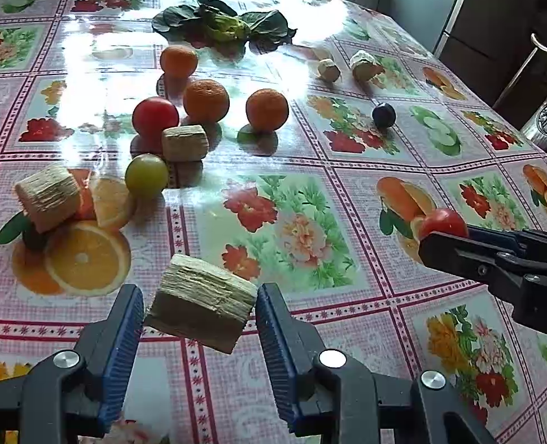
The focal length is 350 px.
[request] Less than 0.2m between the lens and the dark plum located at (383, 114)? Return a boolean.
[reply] False
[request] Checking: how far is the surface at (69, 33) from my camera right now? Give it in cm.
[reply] 29.6cm.
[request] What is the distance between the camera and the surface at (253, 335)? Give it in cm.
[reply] 16.7cm.
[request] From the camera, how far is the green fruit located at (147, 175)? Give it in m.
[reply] 0.185m.
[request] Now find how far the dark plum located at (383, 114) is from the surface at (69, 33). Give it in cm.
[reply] 35.6cm.
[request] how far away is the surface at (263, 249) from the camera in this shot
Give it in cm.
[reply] 20.3cm.
